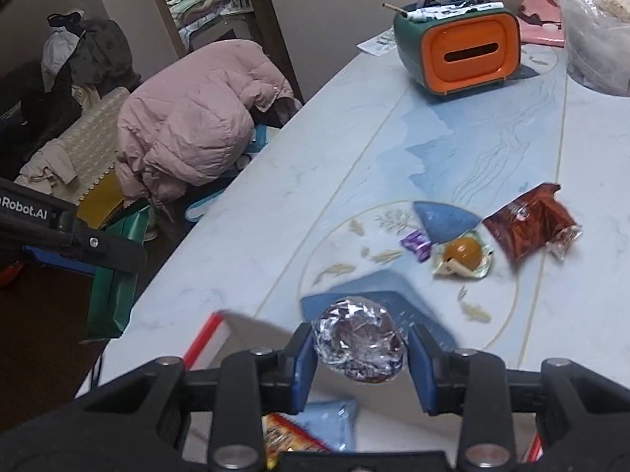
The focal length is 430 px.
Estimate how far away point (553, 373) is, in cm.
8.5
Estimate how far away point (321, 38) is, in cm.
131.0
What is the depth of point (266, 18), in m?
2.634
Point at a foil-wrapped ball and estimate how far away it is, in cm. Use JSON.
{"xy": [358, 339], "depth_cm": 13.2}
